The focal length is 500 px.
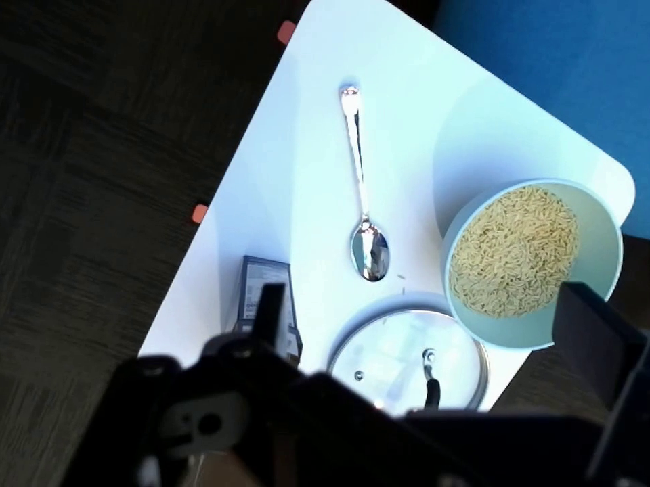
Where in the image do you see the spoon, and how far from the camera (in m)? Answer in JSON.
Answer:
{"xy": [362, 183], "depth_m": 0.436}

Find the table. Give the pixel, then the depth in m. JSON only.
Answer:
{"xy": [322, 189], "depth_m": 0.437}

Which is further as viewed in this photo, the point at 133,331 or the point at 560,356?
the point at 560,356

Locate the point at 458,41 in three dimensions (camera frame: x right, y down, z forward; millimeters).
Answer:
(164, -247, 609)

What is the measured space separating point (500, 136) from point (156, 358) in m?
0.40

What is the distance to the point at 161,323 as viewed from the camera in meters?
0.46

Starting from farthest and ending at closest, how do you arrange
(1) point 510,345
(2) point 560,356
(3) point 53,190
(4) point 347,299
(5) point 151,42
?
1. (2) point 560,356
2. (3) point 53,190
3. (5) point 151,42
4. (4) point 347,299
5. (1) point 510,345

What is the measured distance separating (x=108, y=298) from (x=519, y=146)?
0.94 m

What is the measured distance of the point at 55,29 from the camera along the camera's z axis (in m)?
0.91

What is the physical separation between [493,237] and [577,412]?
4.008 ft

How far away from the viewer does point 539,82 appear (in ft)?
1.96

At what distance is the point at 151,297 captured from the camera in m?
1.11

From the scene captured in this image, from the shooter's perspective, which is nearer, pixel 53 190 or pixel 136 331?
pixel 53 190

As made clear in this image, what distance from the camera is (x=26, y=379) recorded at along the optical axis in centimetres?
113.5

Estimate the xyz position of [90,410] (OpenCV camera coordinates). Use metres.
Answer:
(-0.558, 0.398, 1.183)

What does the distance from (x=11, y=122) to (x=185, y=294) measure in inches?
29.42

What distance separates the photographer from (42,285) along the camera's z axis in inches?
42.02

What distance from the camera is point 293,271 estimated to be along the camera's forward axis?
0.46m

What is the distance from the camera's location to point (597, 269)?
428mm
